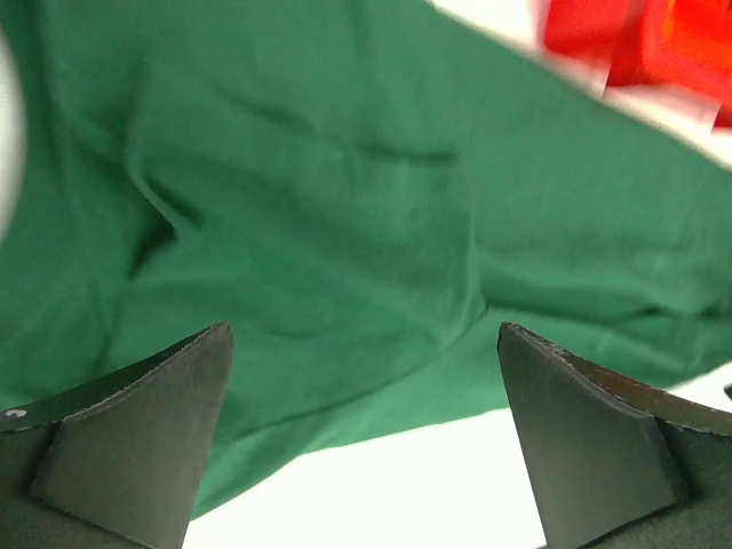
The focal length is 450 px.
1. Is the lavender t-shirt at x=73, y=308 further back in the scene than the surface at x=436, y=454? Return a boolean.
not in view
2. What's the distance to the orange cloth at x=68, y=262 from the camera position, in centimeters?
not in the image
